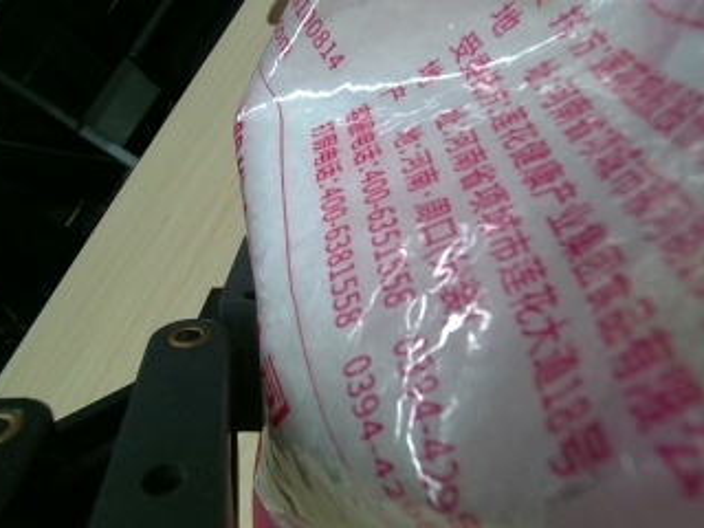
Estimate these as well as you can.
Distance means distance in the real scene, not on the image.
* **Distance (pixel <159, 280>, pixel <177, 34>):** 39.8 in
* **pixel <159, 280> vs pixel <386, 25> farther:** Pixel <159, 280>
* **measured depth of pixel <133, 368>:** 12.1 in
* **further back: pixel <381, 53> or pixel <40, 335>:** Pixel <40, 335>
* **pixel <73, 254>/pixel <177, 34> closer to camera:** Pixel <177, 34>
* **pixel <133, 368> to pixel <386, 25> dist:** 11.9 in
